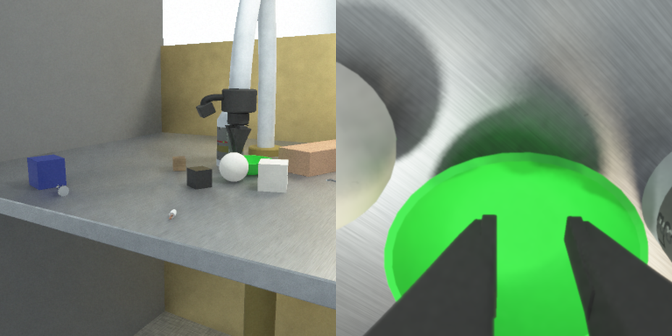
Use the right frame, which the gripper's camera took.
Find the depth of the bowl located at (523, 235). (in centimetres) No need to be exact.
Around 15 centimetres.

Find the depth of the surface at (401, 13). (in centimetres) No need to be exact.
Around 11 centimetres.

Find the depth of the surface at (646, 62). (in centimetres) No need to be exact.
Around 12 centimetres.

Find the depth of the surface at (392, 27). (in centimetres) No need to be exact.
Around 11 centimetres.

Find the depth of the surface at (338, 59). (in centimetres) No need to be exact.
Around 12 centimetres.

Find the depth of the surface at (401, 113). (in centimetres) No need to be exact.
Around 13 centimetres.

